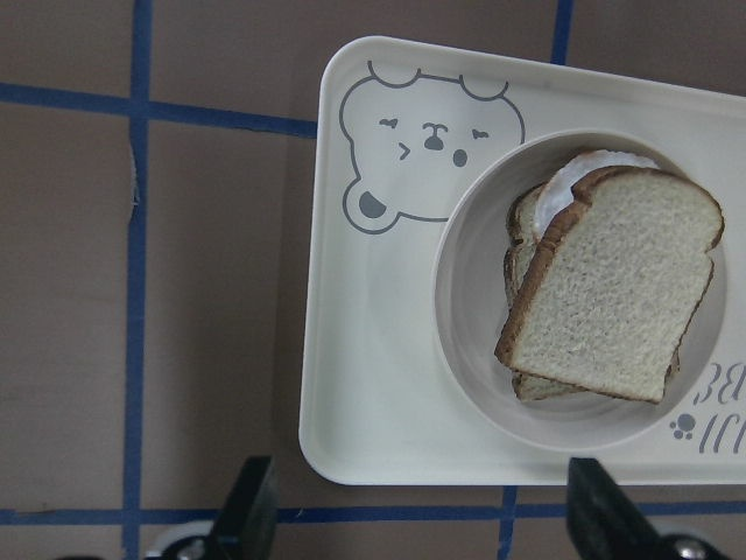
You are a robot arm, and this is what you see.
### At what distance from the camera does the bread located at <618, 277> appear? (in centimeters) Digits only.
29.9

### Width of the bread located at <618, 277> please. (in centimeters) Digits only.
9.9

### Find the distance between the tray and the camera. (in centimeters) Digits only.
34.2

